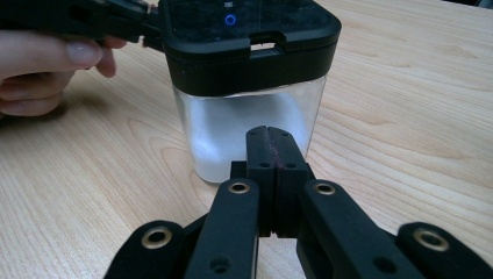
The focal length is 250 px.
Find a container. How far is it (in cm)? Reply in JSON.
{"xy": [250, 49], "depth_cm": 9.1}
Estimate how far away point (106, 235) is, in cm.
12.9
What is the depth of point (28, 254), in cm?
12.3
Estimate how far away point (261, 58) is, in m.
0.093
